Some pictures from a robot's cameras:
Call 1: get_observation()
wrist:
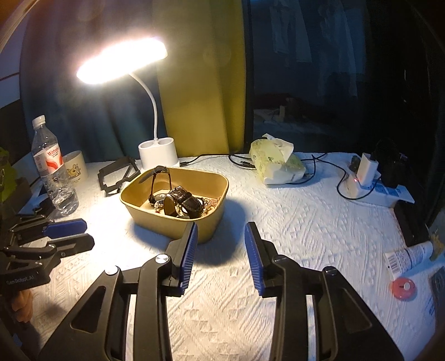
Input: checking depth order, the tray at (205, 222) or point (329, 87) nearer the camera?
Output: The tray at (205, 222)
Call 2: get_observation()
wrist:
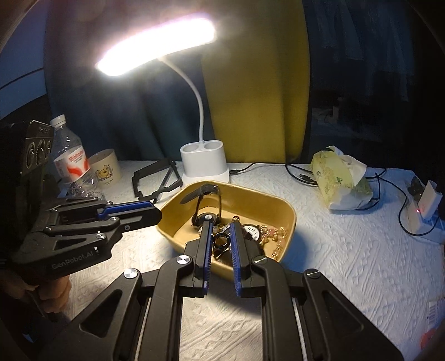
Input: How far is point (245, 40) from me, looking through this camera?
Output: 221 mm
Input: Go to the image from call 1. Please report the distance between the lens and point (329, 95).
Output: 413 mm
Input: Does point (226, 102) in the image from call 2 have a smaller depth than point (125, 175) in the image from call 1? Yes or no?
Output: Yes
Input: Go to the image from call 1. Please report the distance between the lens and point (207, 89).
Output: 346 mm
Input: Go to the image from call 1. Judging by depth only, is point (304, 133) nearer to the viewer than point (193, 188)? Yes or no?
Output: No
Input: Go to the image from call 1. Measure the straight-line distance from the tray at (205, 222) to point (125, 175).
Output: 306 mm
